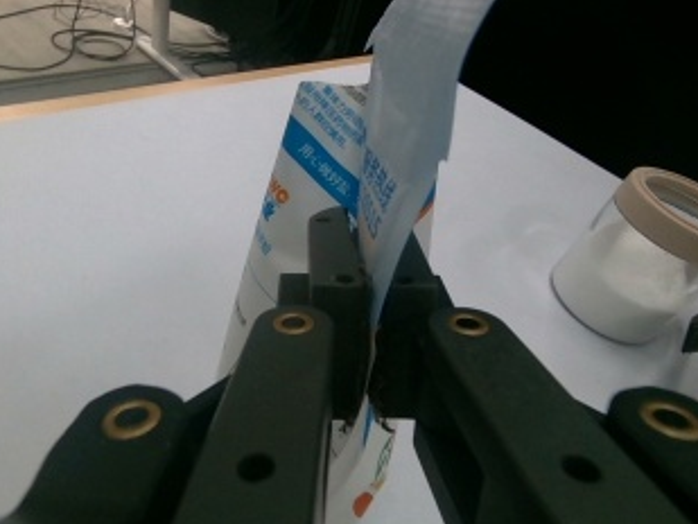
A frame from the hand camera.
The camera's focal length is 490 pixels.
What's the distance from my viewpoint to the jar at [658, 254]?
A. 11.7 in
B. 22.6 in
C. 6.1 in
A
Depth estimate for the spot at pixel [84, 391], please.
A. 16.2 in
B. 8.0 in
B
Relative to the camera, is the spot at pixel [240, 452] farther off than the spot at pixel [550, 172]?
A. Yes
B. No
B
